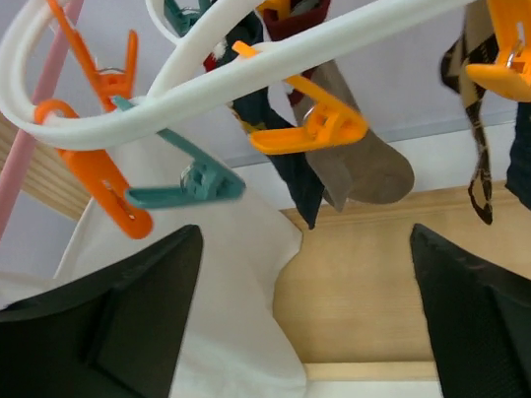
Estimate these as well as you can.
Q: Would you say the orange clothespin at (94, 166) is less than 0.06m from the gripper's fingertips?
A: no
